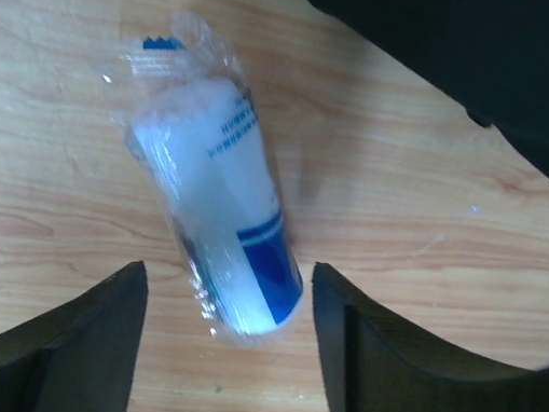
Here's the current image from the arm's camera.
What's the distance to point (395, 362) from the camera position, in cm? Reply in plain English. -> Depth: 7.3 centimeters.
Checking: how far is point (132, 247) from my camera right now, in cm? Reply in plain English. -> Close to 17.3 centimeters.
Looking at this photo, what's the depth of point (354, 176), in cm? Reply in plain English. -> 16.2 centimeters.
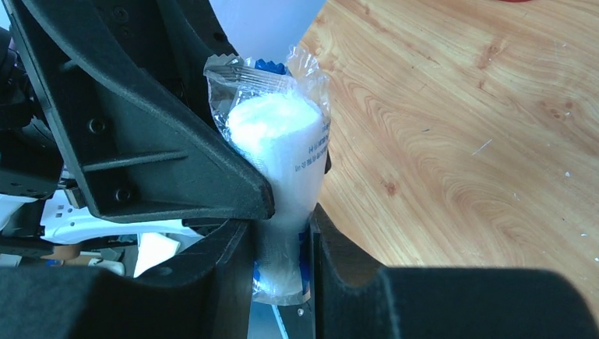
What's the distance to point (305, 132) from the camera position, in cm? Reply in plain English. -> Depth: 10.2 centimeters.
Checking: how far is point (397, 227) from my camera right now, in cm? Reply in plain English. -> Close to 36.7 centimeters.
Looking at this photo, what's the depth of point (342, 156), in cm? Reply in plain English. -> 45.4 centimeters.
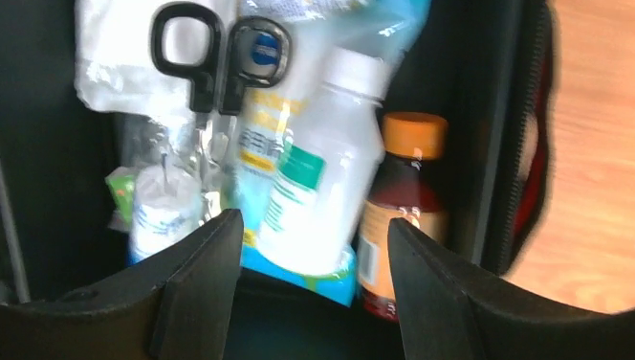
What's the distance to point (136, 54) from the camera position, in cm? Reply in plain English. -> Depth: 20.0 centimeters.
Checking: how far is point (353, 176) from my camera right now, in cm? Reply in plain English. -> Close to 17.9 centimeters.
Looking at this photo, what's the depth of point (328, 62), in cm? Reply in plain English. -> 17.7 centimeters.
